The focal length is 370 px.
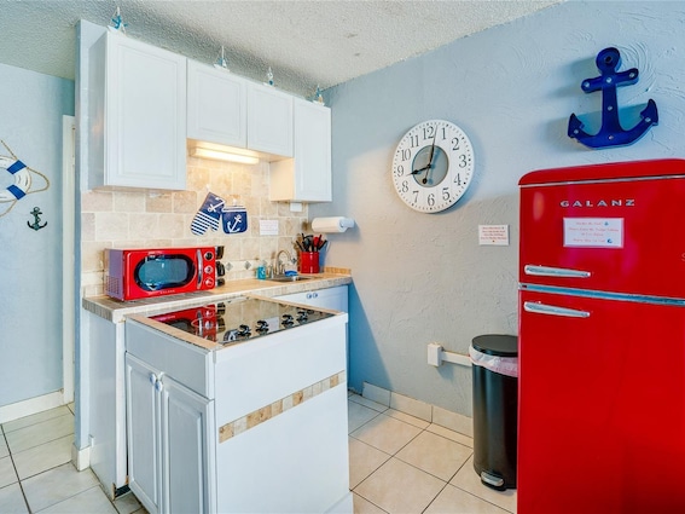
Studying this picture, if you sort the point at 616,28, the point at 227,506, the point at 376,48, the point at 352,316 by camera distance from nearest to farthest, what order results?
the point at 227,506 → the point at 616,28 → the point at 376,48 → the point at 352,316

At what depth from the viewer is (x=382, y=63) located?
2.68m

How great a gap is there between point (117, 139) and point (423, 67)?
1.93 metres

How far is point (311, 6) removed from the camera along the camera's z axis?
1963 mm

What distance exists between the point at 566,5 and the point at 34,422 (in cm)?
417

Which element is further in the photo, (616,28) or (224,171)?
(224,171)

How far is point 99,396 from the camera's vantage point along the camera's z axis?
193cm

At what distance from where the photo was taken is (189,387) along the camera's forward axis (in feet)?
4.29

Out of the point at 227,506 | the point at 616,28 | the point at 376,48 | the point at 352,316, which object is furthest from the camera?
the point at 352,316

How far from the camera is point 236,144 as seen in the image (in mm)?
2433

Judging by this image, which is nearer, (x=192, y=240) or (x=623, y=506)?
(x=623, y=506)

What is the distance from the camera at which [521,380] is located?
1.61 meters

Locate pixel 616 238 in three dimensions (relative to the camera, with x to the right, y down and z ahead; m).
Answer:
(1.01, -0.07, 1.39)

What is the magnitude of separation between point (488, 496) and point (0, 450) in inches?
111

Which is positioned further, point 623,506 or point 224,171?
point 224,171

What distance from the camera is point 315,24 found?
214 cm

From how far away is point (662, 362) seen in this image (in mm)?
1322

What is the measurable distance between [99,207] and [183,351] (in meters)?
1.32

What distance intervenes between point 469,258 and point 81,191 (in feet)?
7.51

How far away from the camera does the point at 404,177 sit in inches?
102

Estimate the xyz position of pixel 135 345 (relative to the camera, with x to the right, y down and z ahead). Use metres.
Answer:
(-0.93, 0.39, 1.66)

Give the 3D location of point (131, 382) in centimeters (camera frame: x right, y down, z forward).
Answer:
(-98, 58, 171)

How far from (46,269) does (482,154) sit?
3138 millimetres
